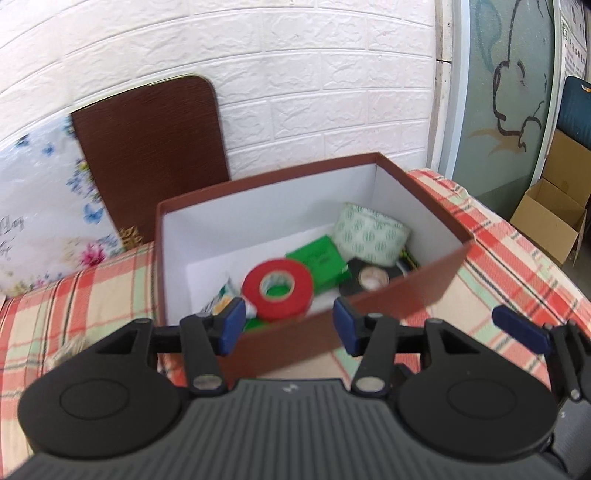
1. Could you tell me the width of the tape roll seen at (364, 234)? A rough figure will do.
5 centimeters
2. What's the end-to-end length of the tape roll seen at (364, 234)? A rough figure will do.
8 centimeters
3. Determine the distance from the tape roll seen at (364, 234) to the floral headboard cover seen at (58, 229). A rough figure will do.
45 centimeters
